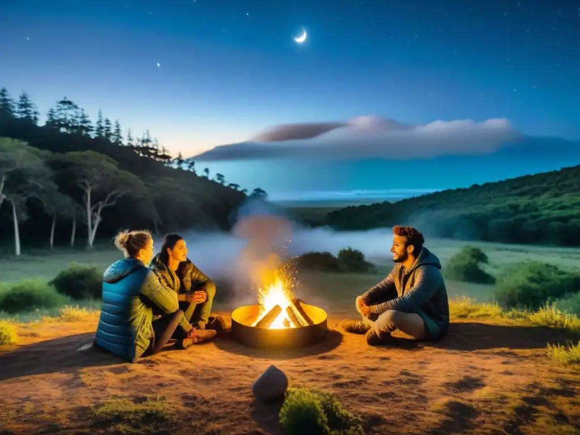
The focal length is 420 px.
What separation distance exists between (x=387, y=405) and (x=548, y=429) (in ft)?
4.19

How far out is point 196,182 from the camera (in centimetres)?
1912

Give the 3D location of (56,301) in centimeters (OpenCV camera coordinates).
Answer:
(-583, 208, 1055)

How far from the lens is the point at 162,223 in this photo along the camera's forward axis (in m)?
16.7

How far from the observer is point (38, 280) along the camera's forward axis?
1105cm

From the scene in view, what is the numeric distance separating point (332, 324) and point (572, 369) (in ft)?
11.6

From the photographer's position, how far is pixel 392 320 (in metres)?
5.58

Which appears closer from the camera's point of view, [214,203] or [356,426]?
[356,426]

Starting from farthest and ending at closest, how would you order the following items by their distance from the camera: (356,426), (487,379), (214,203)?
1. (214,203)
2. (487,379)
3. (356,426)

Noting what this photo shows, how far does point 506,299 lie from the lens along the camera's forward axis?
11.3m

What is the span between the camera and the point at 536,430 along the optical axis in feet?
11.2

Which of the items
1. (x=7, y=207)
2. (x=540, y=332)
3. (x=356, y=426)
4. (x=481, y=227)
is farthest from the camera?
(x=481, y=227)

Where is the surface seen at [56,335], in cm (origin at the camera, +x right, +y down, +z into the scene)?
(-355, 180, 643)

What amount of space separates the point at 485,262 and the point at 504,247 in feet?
5.36

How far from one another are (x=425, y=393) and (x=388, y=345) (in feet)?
5.67

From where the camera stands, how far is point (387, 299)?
21.5 feet

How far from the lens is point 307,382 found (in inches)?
172

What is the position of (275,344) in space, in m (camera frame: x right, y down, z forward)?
(-0.20, 1.71, 5.71)

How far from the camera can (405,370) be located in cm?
472

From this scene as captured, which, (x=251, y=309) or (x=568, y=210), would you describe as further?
(x=568, y=210)

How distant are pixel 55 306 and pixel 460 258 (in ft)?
38.0

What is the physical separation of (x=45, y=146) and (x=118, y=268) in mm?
12625

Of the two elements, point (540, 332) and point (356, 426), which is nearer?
point (356, 426)
